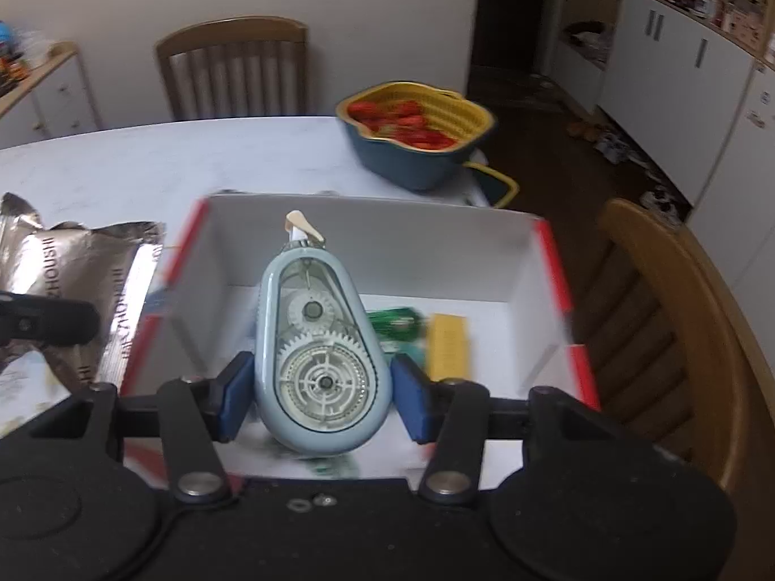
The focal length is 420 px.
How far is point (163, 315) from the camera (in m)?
0.27
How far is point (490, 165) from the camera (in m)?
1.89
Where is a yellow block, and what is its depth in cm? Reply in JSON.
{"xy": [446, 331], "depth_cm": 32.8}
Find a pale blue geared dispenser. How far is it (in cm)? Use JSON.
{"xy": [324, 379], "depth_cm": 13.4}
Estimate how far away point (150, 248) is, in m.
0.19
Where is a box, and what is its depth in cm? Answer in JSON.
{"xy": [491, 267], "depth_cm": 35.4}
